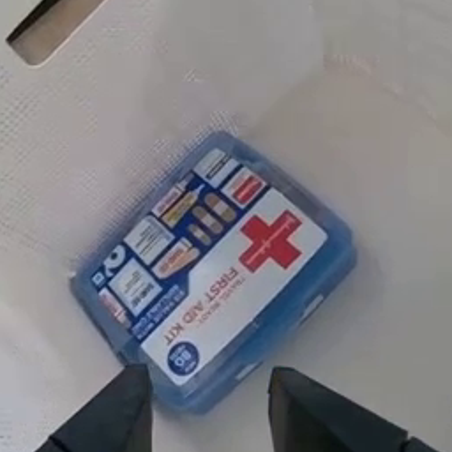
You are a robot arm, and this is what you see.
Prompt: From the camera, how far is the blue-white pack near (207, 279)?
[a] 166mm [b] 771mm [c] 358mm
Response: [c]

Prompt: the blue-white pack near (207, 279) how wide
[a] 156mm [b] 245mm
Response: [a]

